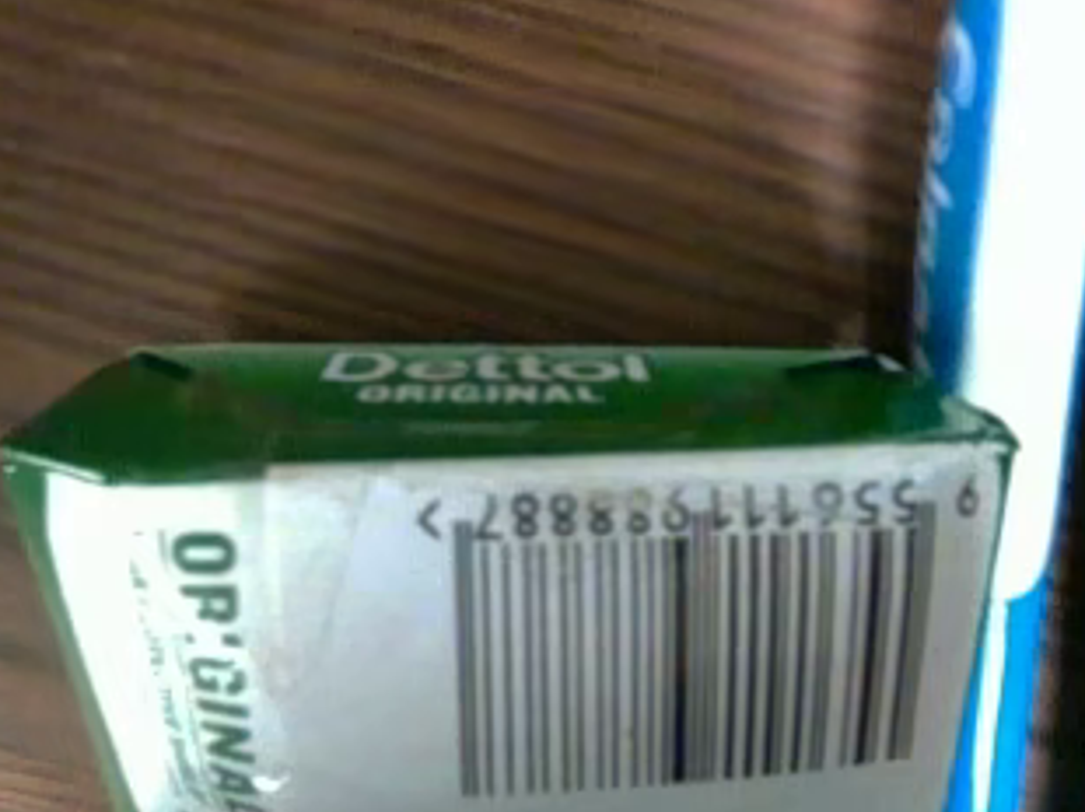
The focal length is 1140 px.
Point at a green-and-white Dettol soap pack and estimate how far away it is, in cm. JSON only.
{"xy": [516, 610], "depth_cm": 5.8}
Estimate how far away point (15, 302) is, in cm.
8.4
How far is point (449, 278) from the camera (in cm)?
8.3
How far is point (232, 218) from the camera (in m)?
0.081
